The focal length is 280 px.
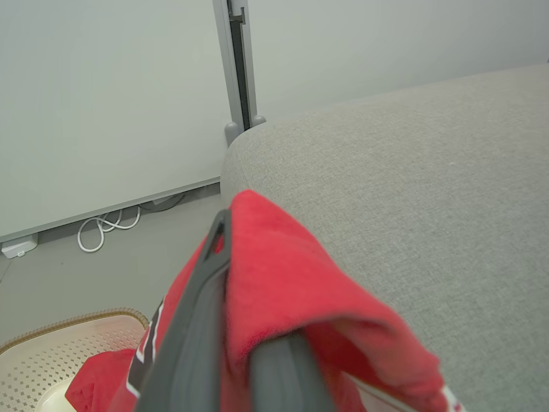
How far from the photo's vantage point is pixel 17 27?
469 mm

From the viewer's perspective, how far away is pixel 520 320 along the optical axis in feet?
0.673

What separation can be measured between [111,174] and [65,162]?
0.377 feet

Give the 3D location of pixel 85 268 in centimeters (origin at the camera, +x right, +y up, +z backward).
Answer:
(-52.0, -17.2, -70.5)

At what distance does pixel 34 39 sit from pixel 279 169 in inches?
23.07

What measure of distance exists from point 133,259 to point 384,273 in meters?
0.687

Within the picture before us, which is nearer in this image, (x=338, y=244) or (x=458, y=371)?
(x=458, y=371)

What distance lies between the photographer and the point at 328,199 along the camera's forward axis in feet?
1.019

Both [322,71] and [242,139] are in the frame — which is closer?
[242,139]

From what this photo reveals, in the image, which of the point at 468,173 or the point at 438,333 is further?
the point at 468,173

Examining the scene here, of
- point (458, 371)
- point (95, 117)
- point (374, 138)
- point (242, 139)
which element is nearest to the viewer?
point (458, 371)

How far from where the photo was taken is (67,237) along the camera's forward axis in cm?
79.7

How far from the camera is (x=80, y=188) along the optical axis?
2.338 feet

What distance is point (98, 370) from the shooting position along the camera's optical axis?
1.313 ft

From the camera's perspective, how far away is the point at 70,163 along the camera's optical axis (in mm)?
663

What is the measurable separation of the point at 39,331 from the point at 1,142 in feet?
1.565

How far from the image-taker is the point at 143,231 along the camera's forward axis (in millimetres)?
807

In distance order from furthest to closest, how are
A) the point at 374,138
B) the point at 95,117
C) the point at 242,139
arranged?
the point at 95,117 → the point at 242,139 → the point at 374,138

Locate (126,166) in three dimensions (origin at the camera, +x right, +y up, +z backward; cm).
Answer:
(-40.8, 11.0, -72.5)

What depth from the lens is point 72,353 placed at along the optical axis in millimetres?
452

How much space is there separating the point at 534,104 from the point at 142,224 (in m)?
0.905

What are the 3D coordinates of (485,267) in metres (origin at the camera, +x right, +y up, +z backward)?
(0.164, -0.048, -0.234)

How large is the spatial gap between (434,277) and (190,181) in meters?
0.724
